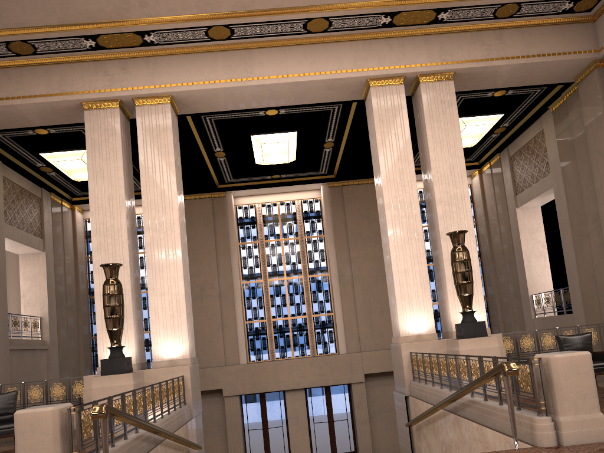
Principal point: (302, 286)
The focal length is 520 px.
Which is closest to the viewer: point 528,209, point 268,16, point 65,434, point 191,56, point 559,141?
point 65,434

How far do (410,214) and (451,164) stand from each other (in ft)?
4.44

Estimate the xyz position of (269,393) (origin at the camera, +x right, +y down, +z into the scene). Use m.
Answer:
(-1.03, 3.42, 16.60)

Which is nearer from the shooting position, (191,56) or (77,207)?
(191,56)

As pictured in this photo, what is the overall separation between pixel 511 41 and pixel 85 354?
47.8 ft

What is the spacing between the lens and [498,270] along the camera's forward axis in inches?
664

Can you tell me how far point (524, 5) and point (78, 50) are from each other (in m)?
8.73

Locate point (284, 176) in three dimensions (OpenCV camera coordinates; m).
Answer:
(-0.57, -3.52, 16.61)

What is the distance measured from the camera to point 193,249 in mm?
16889

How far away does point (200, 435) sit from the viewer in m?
10.1

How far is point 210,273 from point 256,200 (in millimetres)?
3037

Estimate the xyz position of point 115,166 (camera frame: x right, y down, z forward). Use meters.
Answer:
(-3.68, -2.37, 10.27)

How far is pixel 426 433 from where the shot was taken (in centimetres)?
859

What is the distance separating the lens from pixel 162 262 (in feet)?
33.1

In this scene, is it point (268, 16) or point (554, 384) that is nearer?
point (554, 384)

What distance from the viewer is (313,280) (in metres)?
17.5

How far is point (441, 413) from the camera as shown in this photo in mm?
7584

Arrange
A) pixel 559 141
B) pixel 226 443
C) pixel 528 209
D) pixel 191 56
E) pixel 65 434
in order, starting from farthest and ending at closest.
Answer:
1. pixel 226 443
2. pixel 528 209
3. pixel 559 141
4. pixel 191 56
5. pixel 65 434

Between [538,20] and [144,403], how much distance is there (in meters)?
10.5

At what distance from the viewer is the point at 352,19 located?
32.8 ft

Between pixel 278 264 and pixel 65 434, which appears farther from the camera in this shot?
pixel 278 264

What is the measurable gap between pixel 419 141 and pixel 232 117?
432cm

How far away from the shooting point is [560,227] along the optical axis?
13041 mm
